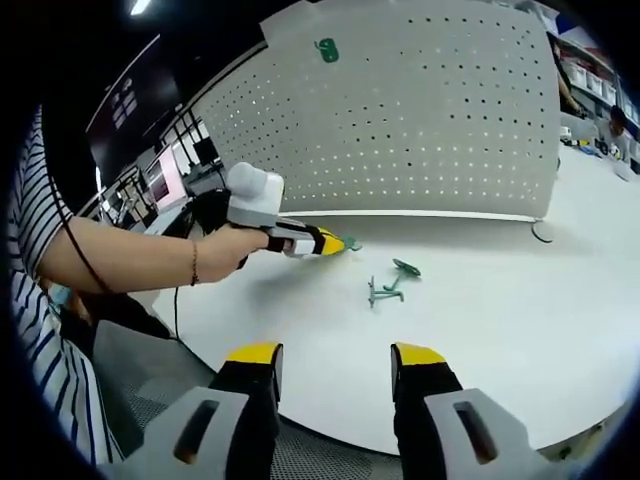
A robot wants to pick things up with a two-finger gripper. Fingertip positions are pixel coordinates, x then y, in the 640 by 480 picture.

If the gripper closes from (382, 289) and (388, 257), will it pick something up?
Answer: No

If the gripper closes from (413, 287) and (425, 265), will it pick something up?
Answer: Yes

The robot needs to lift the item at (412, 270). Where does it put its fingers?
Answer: [[400, 286], [411, 256]]

